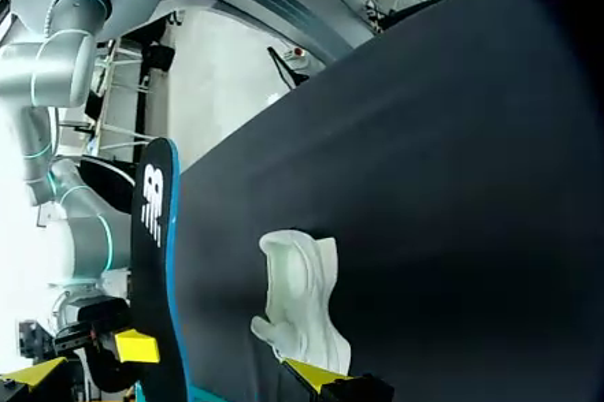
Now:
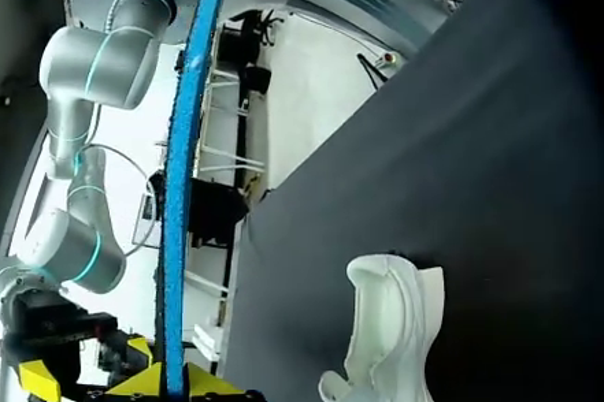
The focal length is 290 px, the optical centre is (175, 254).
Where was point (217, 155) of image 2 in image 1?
[116, 132]
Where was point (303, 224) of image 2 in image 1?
[214, 204]
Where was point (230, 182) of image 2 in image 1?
[130, 159]
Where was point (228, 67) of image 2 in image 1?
[131, 45]
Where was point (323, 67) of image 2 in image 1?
[229, 49]
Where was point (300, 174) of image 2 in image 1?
[210, 159]
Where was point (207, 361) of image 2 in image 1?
hidden
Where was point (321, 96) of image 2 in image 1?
[224, 76]
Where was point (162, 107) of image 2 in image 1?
hidden
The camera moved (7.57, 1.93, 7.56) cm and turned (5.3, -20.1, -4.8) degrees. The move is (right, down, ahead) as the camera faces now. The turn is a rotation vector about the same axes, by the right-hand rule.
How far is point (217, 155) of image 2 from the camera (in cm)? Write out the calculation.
Same point in image 1: (116, 132)
Lens distortion: too large to triangulate
Estimated depth ≈ 331.9 cm
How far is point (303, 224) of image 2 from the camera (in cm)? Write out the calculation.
Same point in image 1: (214, 204)
Lens distortion: too large to triangulate
Estimated depth ≈ 59.3 cm
